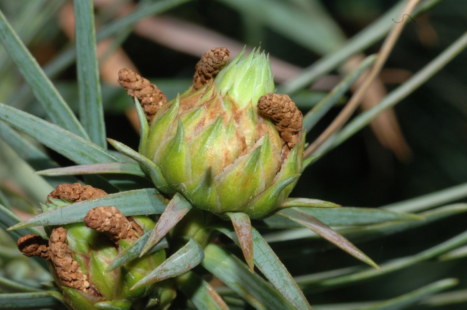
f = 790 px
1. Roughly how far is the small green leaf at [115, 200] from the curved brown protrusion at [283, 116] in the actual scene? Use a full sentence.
The direct distance between the small green leaf at [115, 200] and the curved brown protrusion at [283, 116] works out to 0.026 m.
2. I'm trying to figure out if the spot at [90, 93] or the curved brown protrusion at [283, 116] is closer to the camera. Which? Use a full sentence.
Between the spot at [90, 93] and the curved brown protrusion at [283, 116], the lens is nearest to the curved brown protrusion at [283, 116].
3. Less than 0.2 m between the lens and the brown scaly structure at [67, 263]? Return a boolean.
true
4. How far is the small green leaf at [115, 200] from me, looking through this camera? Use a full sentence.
In camera coordinates, the small green leaf at [115, 200] has a depth of 0.111 m.
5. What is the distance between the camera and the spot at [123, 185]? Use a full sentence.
The spot at [123, 185] sits 0.128 m from the camera.
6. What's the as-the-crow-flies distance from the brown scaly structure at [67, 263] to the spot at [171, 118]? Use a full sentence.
The 3D distance between the brown scaly structure at [67, 263] and the spot at [171, 118] comes to 0.025 m.
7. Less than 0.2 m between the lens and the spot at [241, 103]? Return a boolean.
true
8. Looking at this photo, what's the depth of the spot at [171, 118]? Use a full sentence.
Relative to the camera, the spot at [171, 118] sits at a depth of 0.114 m.
